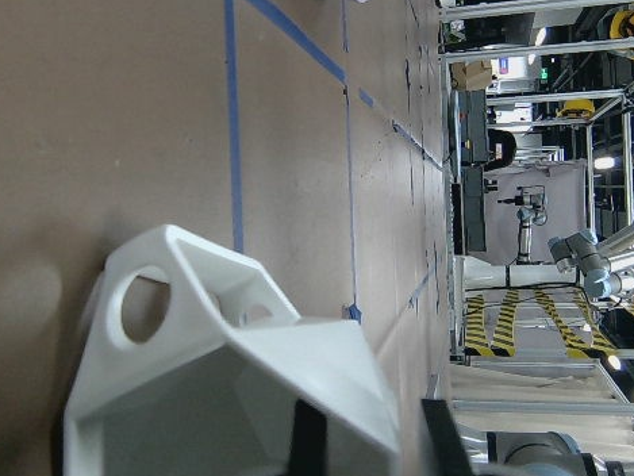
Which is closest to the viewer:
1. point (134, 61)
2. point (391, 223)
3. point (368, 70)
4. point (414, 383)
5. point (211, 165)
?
point (134, 61)

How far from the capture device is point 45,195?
14.4cm

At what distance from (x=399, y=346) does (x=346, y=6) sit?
16.34 inches

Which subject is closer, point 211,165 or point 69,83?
point 69,83

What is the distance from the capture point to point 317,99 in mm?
389

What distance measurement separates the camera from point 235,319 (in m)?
0.22

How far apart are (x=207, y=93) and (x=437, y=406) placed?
0.458 ft

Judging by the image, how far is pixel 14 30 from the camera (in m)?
0.13

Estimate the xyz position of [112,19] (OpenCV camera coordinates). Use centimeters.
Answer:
(-5.6, -6.0, 17.0)

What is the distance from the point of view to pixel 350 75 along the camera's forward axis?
1.647ft

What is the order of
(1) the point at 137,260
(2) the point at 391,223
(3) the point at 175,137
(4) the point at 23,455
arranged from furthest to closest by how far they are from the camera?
(2) the point at 391,223, (3) the point at 175,137, (1) the point at 137,260, (4) the point at 23,455

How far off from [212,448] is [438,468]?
0.313ft

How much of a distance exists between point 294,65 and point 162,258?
0.698ft

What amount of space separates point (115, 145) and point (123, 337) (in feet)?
0.17

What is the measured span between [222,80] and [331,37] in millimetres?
215

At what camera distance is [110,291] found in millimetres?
158

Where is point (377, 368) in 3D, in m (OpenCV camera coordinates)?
(0.019, 0.040, 0.193)

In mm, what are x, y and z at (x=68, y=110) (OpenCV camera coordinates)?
(-60, -31, 152)

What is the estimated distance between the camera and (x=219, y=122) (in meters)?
0.24

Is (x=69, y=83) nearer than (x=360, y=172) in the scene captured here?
Yes

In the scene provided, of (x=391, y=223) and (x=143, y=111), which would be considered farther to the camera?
(x=391, y=223)

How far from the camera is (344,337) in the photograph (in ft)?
0.64

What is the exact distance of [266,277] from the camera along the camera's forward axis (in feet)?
0.73
